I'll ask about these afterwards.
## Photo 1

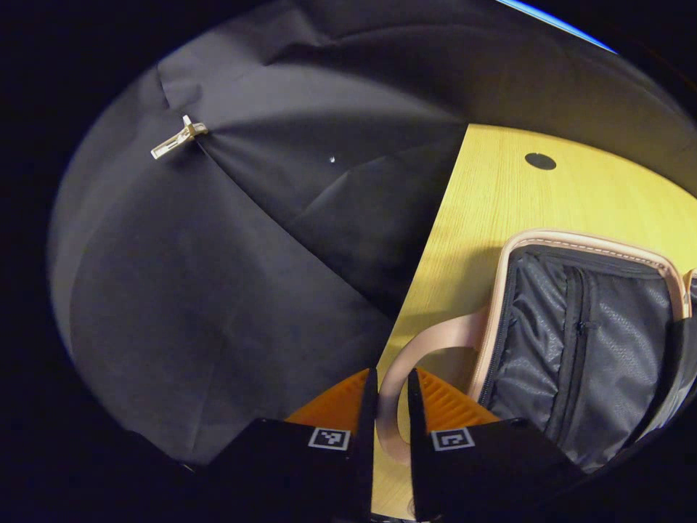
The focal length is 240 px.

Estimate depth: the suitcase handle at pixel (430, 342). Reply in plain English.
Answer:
That's 143 millimeters.
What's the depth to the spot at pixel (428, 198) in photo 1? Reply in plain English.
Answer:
463 millimeters, roughly.
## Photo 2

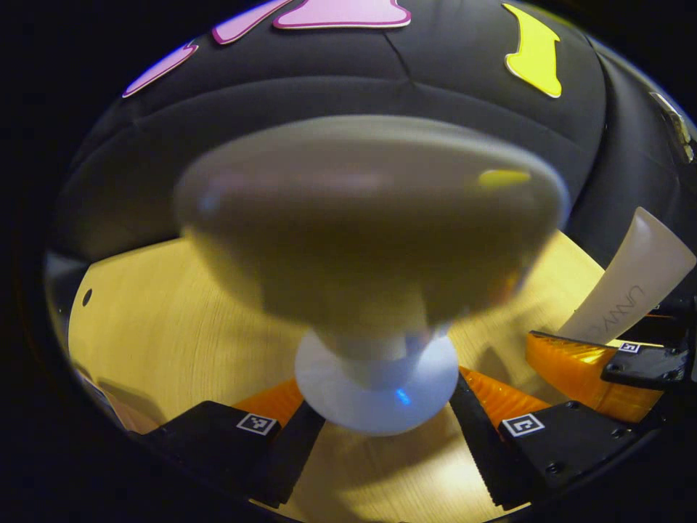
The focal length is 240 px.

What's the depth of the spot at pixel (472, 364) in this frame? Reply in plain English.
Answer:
168 millimeters.
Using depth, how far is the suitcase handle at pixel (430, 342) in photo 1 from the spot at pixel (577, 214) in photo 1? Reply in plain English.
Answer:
Looks like 271 millimeters.
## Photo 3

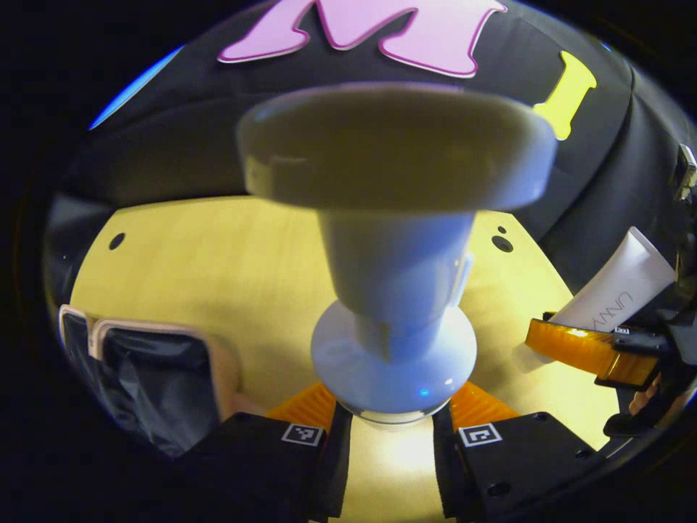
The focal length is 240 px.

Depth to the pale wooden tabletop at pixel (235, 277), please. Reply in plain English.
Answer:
I'd say 269 millimeters.
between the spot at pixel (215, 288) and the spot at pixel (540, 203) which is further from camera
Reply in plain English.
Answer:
The spot at pixel (540, 203) is the farther one.
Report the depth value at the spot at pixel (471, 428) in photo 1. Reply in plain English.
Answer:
That's 58 millimeters.
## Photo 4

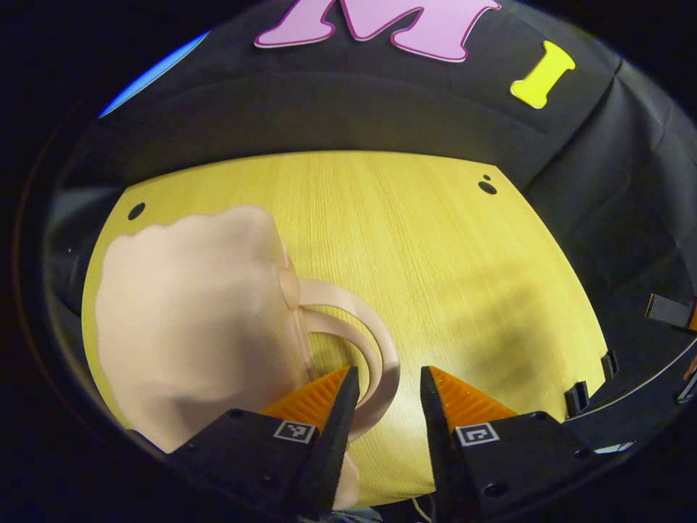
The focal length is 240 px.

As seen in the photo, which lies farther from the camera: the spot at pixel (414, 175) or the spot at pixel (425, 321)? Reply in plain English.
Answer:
My answer is the spot at pixel (414, 175).
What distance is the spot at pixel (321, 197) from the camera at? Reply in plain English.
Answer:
The spot at pixel (321, 197) sits about 419 millimeters away.
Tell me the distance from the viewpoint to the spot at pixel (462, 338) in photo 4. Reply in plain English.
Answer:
295 millimeters.
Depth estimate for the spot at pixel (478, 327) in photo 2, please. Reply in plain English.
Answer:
Depth: 197 millimeters.
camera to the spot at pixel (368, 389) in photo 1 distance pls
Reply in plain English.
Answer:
The spot at pixel (368, 389) in photo 1 sits about 112 millimeters away.
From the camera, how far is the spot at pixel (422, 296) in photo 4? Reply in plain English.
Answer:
Approximately 335 millimeters.
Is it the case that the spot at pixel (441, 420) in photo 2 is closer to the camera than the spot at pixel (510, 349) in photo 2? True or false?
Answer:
True.
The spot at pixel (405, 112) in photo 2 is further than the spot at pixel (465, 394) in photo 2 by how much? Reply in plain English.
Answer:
Estimated 134 millimeters.
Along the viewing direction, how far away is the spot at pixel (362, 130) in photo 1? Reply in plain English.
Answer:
Looks like 374 millimeters.
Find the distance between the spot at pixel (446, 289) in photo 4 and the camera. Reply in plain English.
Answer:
Maybe 343 millimeters.
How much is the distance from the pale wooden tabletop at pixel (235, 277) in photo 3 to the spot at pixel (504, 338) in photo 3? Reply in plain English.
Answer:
Approximately 346 millimeters.
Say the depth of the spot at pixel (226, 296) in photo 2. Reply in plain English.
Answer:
Roughly 251 millimeters from the viewpoint.
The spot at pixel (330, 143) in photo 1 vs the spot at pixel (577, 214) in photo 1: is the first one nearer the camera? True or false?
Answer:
False.
